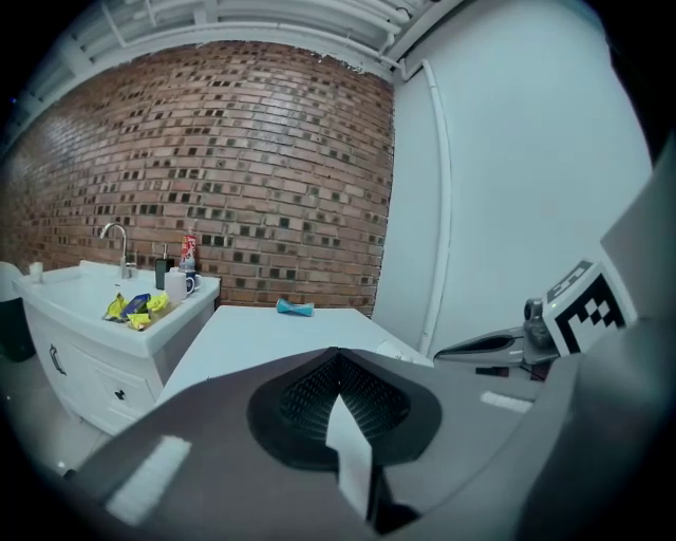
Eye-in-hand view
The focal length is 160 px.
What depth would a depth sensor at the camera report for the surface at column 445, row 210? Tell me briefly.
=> 52.5 cm from the camera.
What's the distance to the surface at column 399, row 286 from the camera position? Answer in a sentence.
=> It's 75.8 cm away.
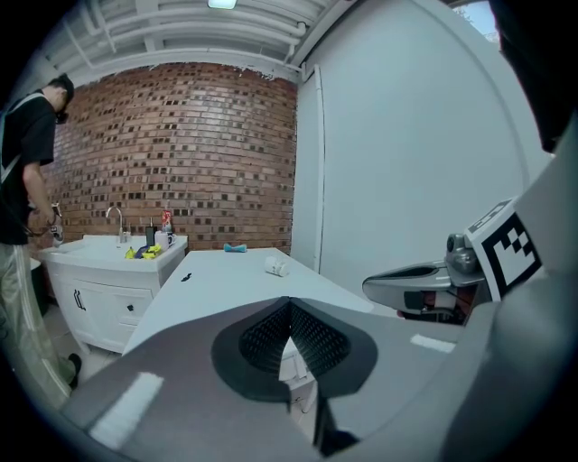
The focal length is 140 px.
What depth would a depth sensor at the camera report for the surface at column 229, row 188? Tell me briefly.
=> 94.1 cm from the camera.
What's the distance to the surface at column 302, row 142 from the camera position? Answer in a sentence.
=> It's 102.9 cm away.
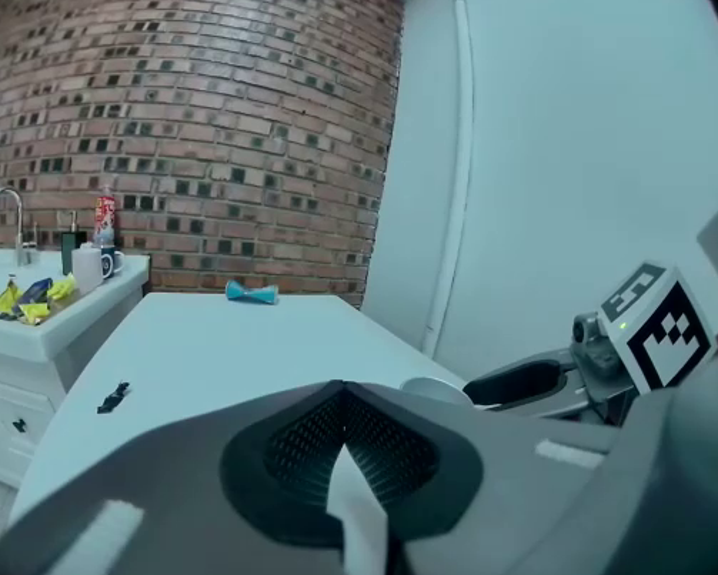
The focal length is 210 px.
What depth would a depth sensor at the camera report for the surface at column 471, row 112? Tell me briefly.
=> 48.8 cm from the camera.
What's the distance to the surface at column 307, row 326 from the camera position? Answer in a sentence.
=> It's 48.8 cm away.
